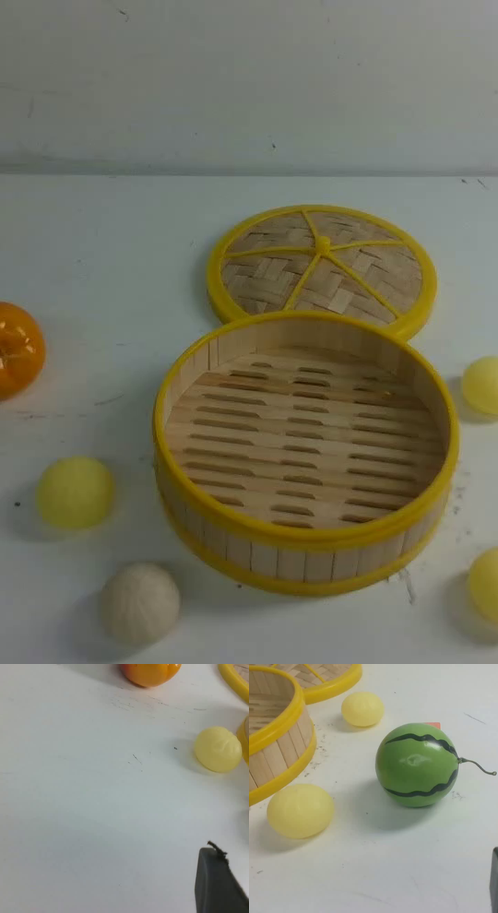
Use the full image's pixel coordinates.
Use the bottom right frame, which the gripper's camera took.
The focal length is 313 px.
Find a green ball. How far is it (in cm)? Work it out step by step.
Location: (418, 764)
Endpoints: (412, 723), (446, 794)
Apparent span = sqrt((446 - 412)^2 + (794 - 723)^2) = 79 px
Physical span: about 6.8 cm
Depth = focal length * physical span / apparent span = 313 * 6.8 / 79 = 26.9 cm
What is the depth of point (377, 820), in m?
0.291
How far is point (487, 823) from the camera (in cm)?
28.2
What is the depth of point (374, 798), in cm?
31.3
